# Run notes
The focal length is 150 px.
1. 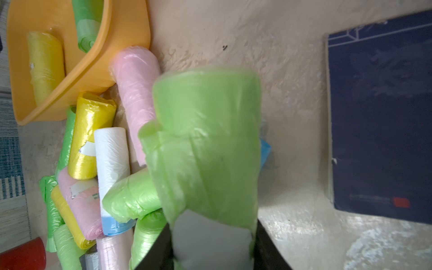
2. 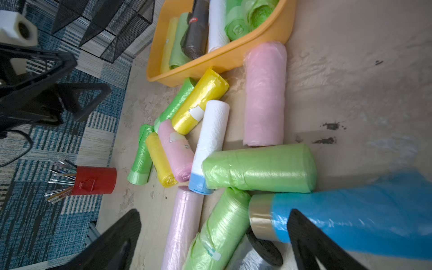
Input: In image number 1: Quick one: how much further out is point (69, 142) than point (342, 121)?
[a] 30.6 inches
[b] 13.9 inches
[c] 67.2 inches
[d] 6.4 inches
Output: [d]
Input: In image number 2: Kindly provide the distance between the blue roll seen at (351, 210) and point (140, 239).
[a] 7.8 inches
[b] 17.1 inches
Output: [b]
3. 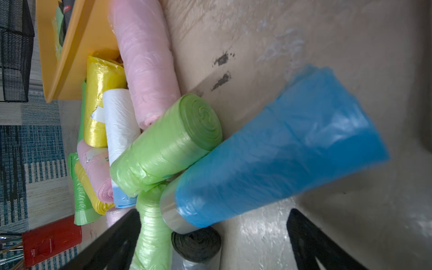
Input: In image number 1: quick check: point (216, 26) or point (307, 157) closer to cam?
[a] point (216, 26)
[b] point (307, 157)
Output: [b]
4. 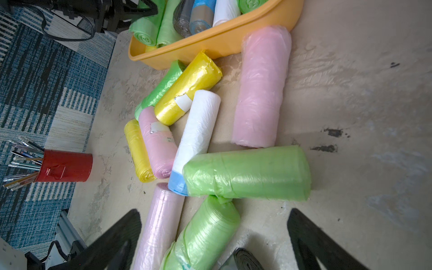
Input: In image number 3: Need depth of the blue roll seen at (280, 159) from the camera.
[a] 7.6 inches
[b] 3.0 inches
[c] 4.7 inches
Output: [b]
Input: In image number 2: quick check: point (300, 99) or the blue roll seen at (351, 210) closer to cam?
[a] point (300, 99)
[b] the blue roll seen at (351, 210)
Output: [b]
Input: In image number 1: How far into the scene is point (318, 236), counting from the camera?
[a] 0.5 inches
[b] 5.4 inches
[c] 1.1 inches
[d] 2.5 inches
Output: [b]
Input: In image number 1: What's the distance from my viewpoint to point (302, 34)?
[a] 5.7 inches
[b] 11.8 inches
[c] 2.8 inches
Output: [a]
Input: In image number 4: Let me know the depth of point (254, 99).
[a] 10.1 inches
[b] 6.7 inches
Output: [b]
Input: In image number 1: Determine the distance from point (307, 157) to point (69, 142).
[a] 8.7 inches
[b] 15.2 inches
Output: [b]
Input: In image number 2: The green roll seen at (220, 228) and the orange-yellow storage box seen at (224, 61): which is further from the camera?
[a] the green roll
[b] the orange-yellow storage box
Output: [b]
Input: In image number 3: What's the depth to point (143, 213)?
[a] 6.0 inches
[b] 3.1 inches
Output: [a]
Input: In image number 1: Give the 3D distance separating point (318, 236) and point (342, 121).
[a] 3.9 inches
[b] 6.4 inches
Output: [a]
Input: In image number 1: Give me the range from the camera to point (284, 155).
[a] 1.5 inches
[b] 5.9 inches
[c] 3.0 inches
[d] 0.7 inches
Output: [b]
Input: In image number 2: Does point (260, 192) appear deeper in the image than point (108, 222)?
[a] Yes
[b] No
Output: [b]
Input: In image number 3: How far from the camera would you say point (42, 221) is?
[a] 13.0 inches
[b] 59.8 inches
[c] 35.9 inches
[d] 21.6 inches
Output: [d]
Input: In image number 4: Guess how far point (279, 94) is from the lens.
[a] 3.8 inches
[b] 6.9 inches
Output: [b]
